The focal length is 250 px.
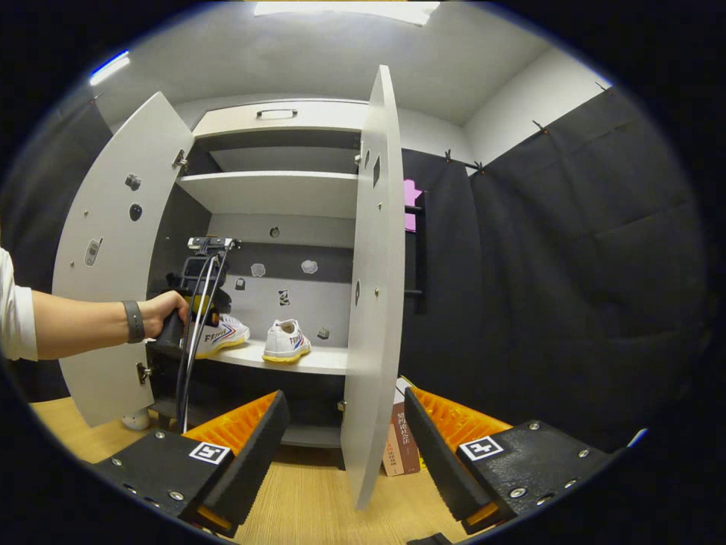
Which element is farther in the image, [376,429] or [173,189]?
[173,189]

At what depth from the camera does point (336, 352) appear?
2.014ft

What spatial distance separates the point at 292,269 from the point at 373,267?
523 millimetres

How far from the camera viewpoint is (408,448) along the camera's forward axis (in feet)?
1.179

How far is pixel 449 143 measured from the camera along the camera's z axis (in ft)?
5.779

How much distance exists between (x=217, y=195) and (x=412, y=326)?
2.790 feet

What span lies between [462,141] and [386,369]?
93.01 inches

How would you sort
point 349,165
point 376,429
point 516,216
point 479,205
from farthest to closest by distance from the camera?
point 479,205
point 516,216
point 349,165
point 376,429

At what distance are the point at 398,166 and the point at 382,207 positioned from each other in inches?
2.01

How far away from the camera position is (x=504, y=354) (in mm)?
798

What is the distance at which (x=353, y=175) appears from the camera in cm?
52.2

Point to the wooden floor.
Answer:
(311,507)

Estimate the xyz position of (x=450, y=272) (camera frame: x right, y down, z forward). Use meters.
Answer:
(0.370, -0.003, 0.973)

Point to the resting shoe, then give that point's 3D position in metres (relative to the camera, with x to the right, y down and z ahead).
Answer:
[286,342], at (-0.137, 0.145, 0.408)

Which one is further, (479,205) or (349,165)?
(479,205)

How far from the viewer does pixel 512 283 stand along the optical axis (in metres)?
0.856

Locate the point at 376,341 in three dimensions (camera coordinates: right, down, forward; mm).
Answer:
(13, 72, 214)

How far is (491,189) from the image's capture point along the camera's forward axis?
3.342 ft

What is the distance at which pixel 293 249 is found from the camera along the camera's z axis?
74.2 centimetres
